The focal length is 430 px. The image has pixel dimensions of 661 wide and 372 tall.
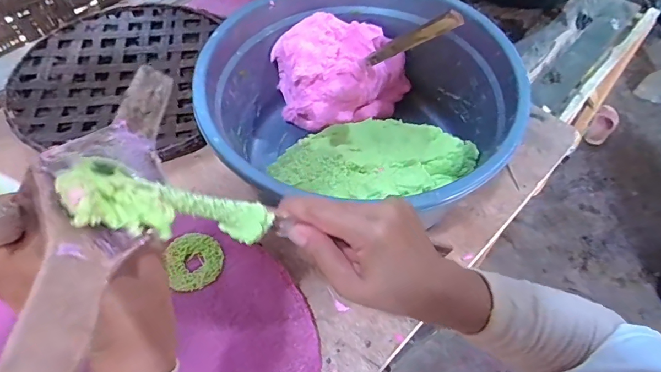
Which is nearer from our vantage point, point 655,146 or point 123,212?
point 123,212

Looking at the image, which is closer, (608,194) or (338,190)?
(338,190)

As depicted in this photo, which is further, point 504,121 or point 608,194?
point 608,194

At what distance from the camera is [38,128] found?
27.33 inches

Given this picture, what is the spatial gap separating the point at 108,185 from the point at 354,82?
0.493 m

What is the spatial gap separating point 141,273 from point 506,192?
56.1cm

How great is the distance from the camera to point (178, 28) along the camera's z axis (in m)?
0.846

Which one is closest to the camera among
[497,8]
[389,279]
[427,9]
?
[389,279]

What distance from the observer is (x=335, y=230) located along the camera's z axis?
0.274 m

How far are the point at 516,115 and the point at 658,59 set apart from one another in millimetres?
2322

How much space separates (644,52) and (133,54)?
2.470 m

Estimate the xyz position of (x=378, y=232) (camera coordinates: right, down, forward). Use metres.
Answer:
(0.030, 0.029, 0.265)

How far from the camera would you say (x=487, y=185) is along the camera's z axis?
0.674 meters

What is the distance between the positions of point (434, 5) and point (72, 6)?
718mm

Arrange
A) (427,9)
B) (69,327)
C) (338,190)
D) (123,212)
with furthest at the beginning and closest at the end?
(427,9)
(338,190)
(123,212)
(69,327)

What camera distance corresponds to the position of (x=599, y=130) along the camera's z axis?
1.891 meters

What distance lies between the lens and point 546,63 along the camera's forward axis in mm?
1161

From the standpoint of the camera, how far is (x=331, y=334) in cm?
53.1

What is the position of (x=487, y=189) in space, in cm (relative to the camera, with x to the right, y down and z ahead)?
(24.5, 0.7, 67.0)

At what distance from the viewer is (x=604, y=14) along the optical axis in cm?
130.7

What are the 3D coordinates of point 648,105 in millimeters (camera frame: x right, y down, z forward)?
(1394, -346, 1912)

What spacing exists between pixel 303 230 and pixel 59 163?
0.141m

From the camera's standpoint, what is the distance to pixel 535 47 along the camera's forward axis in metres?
1.120
